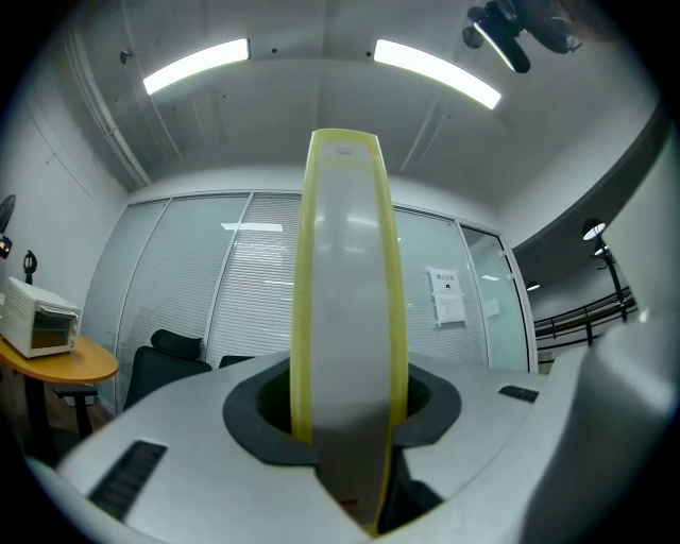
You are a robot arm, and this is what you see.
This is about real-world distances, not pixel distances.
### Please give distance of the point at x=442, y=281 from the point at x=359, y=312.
1.421 m

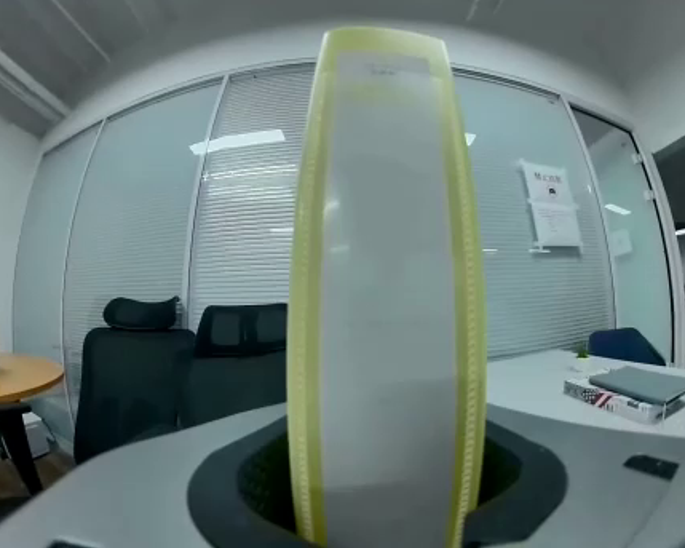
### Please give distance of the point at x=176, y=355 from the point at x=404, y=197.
0.810 m

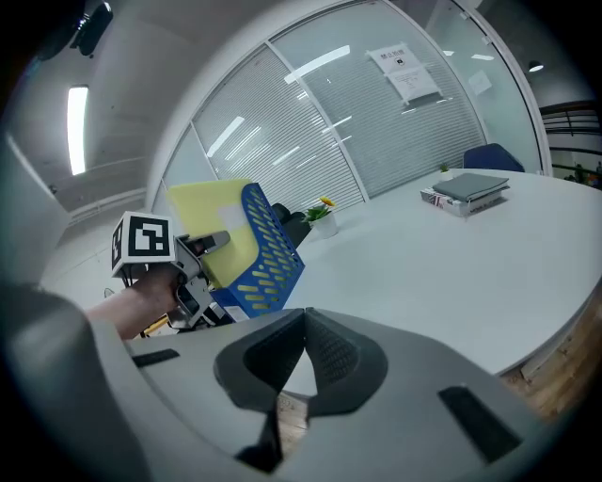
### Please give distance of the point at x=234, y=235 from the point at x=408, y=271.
0.341 m

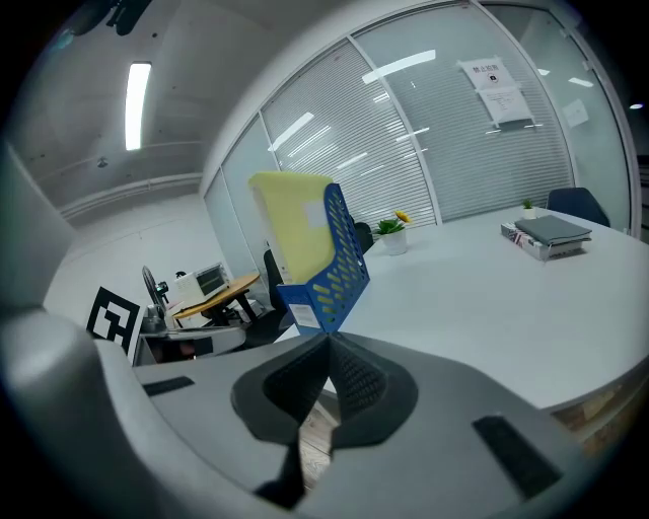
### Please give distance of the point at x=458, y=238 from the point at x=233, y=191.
2.371 m

